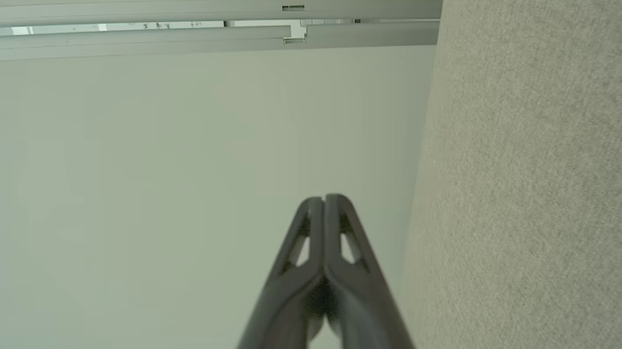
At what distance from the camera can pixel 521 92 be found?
0.766ft

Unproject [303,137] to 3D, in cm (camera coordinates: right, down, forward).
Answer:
(-1.3, -6.0, 69.3)

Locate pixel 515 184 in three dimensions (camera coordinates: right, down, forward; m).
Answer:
(0.114, 0.006, 0.241)

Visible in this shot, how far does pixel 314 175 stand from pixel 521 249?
50.7 cm

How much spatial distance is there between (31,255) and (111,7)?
489 millimetres

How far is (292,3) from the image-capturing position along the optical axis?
0.586m

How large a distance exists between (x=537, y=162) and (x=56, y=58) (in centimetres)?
63.2

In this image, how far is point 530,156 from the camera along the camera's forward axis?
0.227m

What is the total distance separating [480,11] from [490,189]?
11.8 centimetres

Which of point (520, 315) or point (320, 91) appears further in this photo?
point (320, 91)

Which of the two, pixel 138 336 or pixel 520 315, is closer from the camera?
pixel 520 315

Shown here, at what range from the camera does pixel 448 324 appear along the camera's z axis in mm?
360

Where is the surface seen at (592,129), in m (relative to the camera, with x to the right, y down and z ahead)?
(0.118, -0.019, 0.181)

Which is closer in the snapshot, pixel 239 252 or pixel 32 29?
pixel 32 29

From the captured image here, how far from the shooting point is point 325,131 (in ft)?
2.264

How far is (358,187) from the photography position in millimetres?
751

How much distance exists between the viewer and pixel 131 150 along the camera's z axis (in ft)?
2.250

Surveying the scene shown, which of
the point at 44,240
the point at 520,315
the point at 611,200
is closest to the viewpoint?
the point at 611,200

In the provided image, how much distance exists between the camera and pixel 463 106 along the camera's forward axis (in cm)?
31.0

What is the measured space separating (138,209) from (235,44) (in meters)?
0.336

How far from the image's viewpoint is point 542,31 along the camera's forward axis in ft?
0.701

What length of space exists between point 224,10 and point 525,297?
1.679 ft

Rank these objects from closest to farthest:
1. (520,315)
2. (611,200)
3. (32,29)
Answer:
1. (611,200)
2. (520,315)
3. (32,29)
